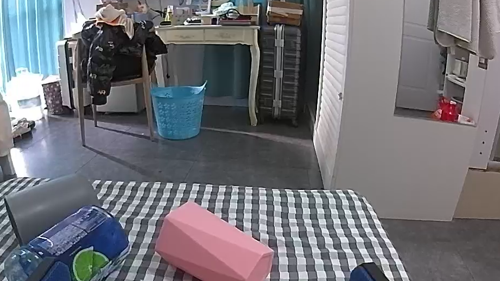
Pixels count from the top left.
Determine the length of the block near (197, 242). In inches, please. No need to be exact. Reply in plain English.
The physical length of the block near (197, 242) comes to roughly 4 in.
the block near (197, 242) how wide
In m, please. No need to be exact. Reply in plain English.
The width of the block near (197, 242) is 0.06 m.
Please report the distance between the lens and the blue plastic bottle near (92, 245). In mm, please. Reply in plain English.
In camera coordinates, the blue plastic bottle near (92, 245) has a depth of 274 mm.
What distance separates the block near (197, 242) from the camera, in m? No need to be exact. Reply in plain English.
Relative to the camera, the block near (197, 242) sits at a depth of 0.29 m.
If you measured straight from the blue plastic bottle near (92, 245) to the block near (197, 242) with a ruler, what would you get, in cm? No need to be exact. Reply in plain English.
The blue plastic bottle near (92, 245) and the block near (197, 242) are 9 cm apart.
